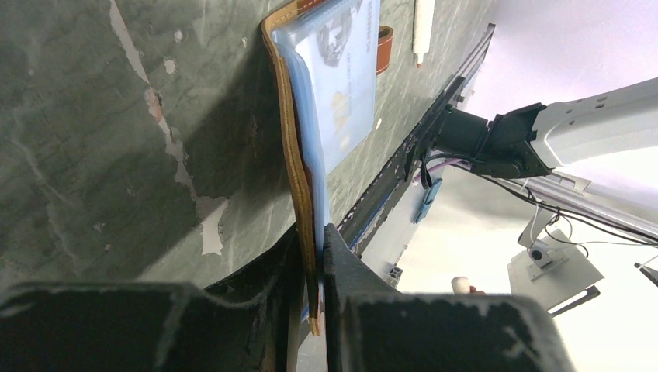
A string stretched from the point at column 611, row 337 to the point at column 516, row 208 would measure 40.8cm.
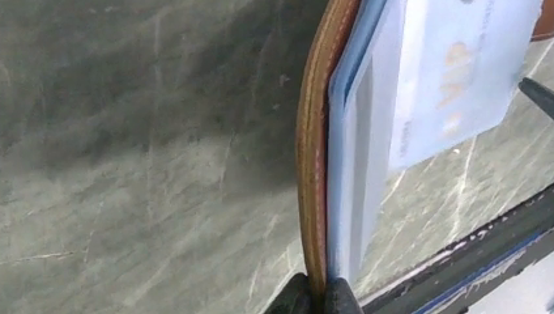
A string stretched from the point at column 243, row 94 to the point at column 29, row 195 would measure 5.9cm.
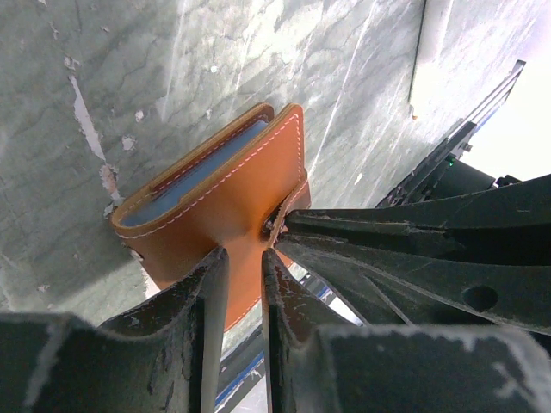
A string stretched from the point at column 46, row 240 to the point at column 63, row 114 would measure 3.8cm.
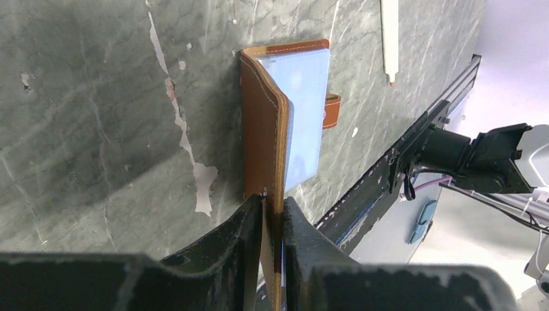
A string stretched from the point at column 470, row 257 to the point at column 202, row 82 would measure 105.0cm.
